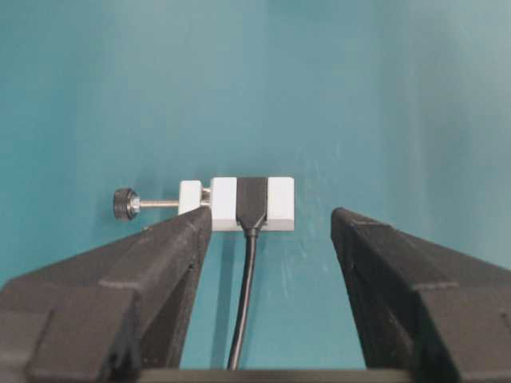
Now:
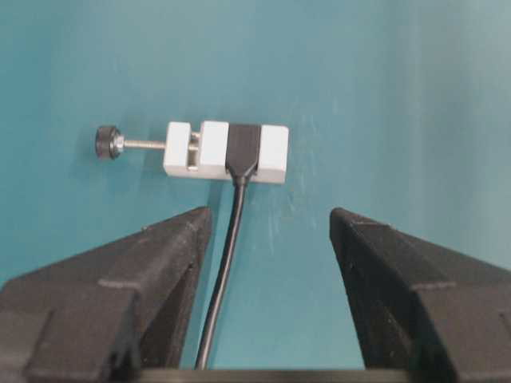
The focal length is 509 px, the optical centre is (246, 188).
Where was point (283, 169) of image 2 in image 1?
[291, 218]
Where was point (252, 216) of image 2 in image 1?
[266, 265]
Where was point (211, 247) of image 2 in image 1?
[229, 298]
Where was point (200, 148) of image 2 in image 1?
[211, 203]
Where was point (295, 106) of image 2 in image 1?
[299, 156]
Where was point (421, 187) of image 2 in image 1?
[427, 224]
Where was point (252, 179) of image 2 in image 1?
[262, 229]
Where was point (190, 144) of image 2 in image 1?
[202, 199]
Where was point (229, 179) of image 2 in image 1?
[240, 230]
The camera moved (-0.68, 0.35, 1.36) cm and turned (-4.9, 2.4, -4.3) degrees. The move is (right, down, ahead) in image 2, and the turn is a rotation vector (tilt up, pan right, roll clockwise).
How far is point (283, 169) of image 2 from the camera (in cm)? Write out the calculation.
In image 1: (291, 218)
Lens distortion: small
Corrected for the turn = (291, 218) rotated by (4.9, -2.4, 4.3) degrees = (269, 177)
Shift in x = 269 - 283 = -14 px
Pixels from centre = 269 - 246 = 23 px
Depth = (focal length · move right - pixels from centre · move ahead) / shift = (509 · (-0.68) - 23 · 1.36) / (-14) = (-346.12 - 31.28) / (-14) = -377.4 / (-14) = 27.0 cm
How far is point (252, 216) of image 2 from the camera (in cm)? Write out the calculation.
In image 1: (266, 265)
Lens distortion: small
Corrected for the turn = (266, 265) rotated by (4.9, -2.4, 4.3) degrees = (240, 221)
Shift in x = 240 - 252 = -12 px
Pixels from centre = 240 - 246 = -6 px
Depth = (focal length · move right - pixels from centre · move ahead) / shift = (509 · (-0.68) - (-6) · 1.36) / (-12) = (-346.12 - (-8.16)) / (-12) = -337.96 / (-12) = 28.2 cm
